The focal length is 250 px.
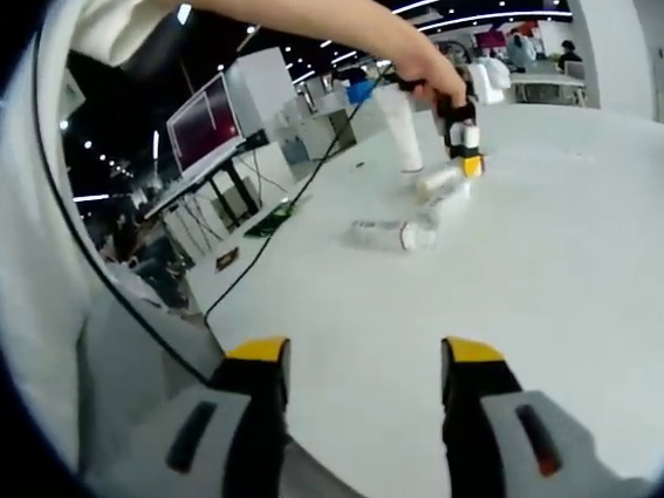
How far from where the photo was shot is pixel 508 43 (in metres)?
2.03

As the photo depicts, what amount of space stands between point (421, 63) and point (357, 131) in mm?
3046

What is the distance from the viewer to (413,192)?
39.6cm

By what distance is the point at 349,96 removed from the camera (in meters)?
2.76

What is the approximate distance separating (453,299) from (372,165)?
1.468ft

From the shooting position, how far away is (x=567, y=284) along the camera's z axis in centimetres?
15.0

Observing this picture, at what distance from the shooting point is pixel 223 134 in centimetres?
65.6

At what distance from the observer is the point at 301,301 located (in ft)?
0.97

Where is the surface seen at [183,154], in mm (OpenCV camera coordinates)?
(-566, -334, 744)

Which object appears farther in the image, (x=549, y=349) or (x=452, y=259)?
(x=452, y=259)

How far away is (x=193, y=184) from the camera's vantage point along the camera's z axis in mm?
505

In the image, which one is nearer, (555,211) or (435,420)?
(435,420)

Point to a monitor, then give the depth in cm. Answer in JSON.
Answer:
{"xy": [205, 121], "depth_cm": 65.3}

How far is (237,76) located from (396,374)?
5119 millimetres

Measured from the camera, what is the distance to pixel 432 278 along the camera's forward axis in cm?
24.1

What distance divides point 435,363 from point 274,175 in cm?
218.9

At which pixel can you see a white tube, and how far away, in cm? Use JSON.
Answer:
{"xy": [403, 132], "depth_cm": 35.6}

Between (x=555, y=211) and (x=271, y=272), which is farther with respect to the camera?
(x=271, y=272)

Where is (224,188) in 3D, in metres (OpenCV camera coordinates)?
(-0.943, -0.504, 1.935)

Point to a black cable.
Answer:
(278, 224)
